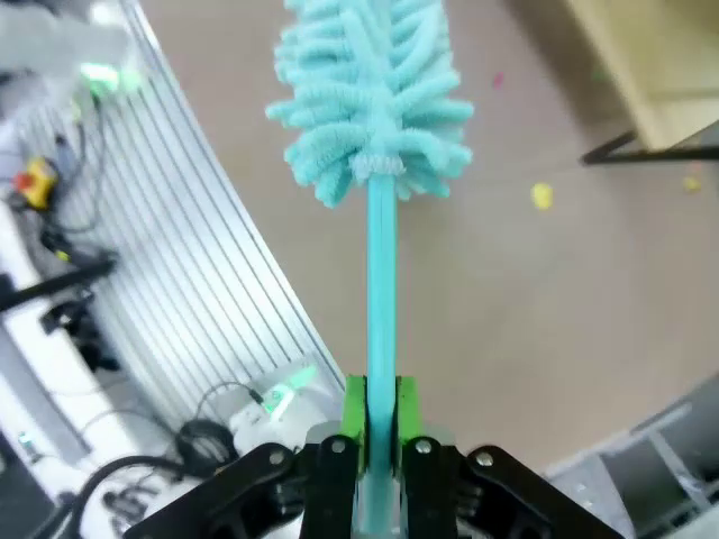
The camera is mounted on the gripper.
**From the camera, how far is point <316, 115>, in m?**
0.135

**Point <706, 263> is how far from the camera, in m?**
0.372

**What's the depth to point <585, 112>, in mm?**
379

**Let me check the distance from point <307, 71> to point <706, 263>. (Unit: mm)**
517

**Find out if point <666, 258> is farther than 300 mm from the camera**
yes

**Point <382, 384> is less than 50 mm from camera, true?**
no

